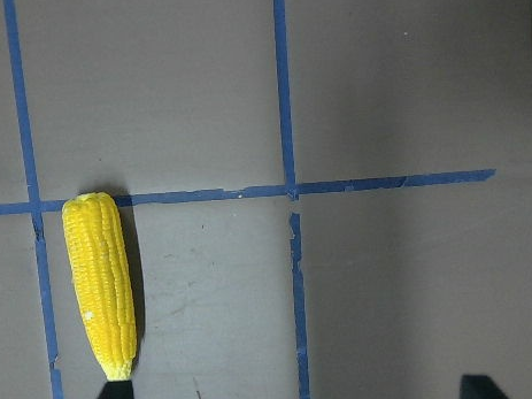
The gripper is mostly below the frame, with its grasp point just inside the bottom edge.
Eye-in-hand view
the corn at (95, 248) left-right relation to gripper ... Left.
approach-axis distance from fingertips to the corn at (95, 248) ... 30.4 cm.
